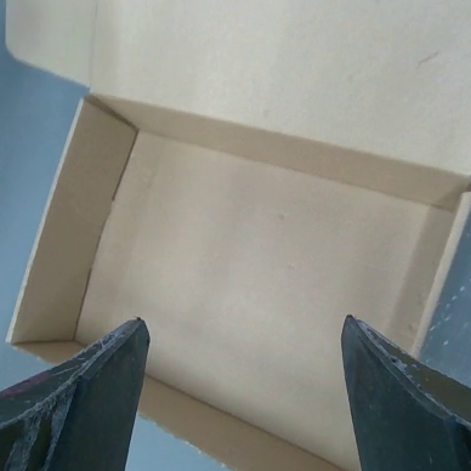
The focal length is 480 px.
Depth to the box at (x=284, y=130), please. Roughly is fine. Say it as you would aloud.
twenty-seven centimetres
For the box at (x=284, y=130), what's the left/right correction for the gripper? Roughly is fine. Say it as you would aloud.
right by two centimetres
